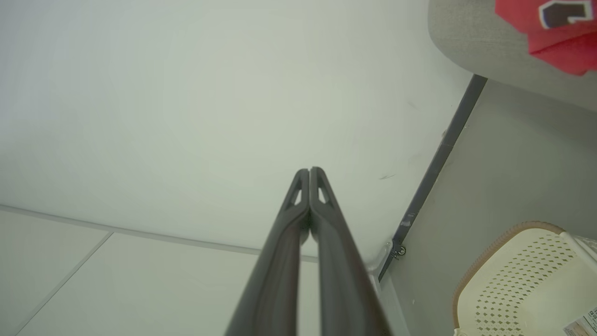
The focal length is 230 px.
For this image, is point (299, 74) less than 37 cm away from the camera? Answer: no
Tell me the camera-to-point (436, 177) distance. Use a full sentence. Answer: The camera is separated from point (436, 177) by 82.8 cm.
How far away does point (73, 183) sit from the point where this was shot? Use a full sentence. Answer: The depth of point (73, 183) is 87.6 cm.
